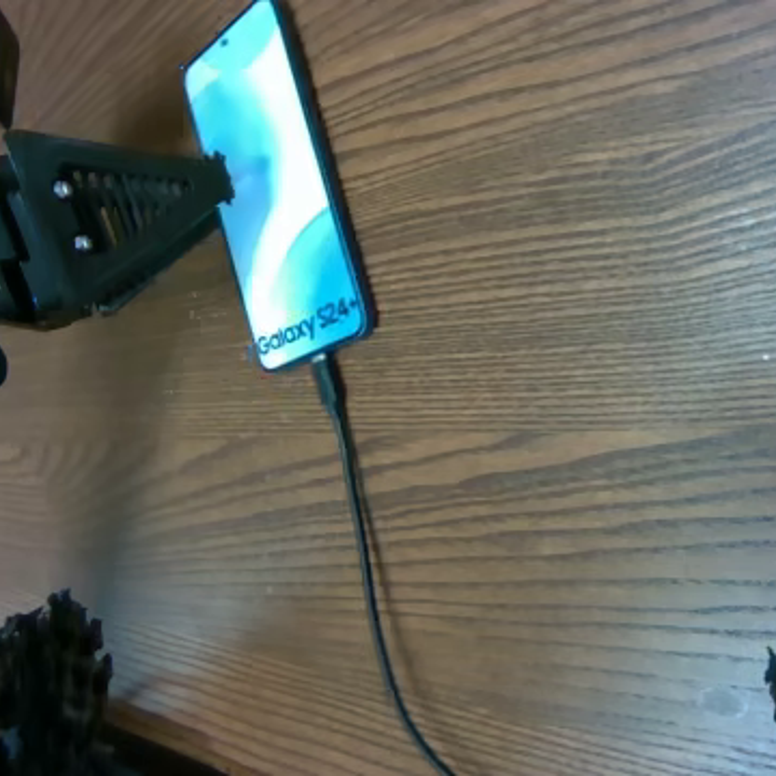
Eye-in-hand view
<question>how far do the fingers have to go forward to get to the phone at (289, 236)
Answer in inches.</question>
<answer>Something like 9.5 in.</answer>
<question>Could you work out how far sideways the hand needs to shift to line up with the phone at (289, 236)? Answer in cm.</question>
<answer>7.5 cm to the left, roughly.</answer>
